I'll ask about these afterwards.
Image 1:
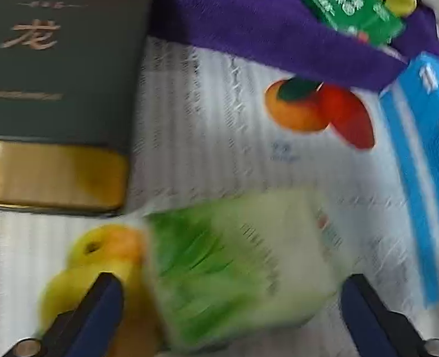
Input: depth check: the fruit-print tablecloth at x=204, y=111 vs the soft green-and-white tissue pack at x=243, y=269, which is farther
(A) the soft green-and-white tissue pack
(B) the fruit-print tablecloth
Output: (B)
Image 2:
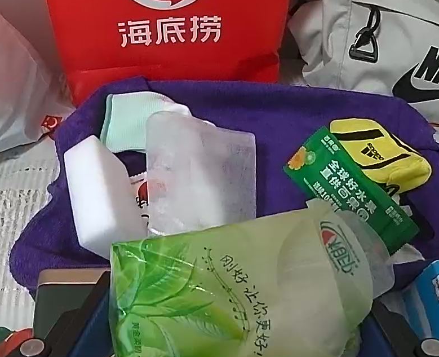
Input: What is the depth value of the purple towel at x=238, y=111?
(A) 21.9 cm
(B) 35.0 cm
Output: (B)
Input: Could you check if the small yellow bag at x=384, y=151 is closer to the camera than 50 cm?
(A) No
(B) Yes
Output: (B)
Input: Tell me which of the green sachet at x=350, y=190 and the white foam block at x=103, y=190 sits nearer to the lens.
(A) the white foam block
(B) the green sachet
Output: (A)
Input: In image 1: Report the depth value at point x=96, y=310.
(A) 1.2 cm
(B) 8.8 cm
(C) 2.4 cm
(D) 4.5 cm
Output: (B)
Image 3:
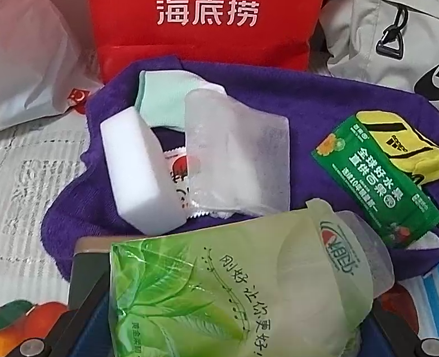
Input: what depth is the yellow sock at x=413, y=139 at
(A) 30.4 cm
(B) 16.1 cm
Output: (A)
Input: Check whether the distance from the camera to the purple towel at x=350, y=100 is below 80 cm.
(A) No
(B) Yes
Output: (B)
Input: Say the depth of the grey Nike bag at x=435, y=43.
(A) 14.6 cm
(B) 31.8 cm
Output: (B)
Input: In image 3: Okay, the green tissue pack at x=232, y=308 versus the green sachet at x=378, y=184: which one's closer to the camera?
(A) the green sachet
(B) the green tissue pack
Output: (B)
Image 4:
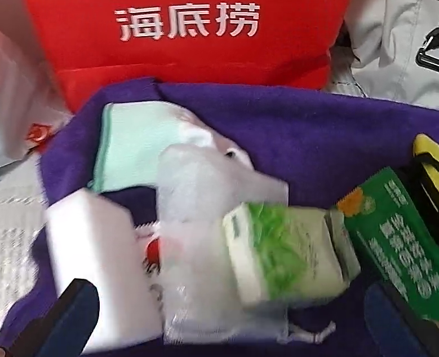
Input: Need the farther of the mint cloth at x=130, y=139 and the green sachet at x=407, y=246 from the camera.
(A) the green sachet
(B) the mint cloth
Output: (B)
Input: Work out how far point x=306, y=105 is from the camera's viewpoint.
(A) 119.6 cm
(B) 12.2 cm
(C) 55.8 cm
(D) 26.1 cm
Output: (D)
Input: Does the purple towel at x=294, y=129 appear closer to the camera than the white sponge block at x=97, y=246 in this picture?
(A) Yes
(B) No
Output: (B)
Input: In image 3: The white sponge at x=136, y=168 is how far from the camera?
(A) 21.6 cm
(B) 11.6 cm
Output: (A)
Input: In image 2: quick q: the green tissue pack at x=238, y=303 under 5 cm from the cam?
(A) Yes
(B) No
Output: (B)
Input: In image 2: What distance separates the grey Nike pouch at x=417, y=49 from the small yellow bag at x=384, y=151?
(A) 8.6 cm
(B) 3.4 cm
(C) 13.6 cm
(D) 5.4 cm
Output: (C)
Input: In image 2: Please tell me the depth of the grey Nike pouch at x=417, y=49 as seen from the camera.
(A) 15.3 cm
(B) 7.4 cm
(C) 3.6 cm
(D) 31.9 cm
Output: (D)
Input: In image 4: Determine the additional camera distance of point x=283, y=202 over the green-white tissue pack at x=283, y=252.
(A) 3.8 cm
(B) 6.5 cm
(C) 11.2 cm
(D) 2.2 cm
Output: (A)
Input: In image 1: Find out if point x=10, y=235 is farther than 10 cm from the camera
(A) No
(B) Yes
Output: (B)
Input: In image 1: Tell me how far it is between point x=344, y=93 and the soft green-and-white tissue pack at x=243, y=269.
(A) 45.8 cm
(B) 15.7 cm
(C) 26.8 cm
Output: (B)
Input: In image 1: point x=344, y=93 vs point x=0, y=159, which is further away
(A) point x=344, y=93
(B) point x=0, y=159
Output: (A)
